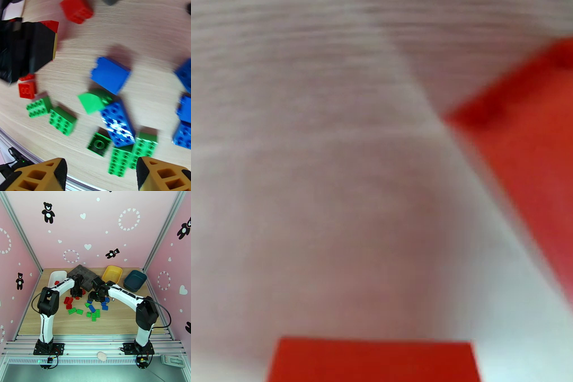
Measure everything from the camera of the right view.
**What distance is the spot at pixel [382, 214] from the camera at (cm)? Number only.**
9.6

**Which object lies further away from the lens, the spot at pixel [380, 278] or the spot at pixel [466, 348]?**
spot at pixel [380, 278]

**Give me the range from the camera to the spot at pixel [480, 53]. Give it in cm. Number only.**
8.9

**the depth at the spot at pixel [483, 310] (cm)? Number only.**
10.2

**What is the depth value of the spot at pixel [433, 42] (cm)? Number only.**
8.8

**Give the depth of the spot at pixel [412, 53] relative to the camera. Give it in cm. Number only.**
8.8

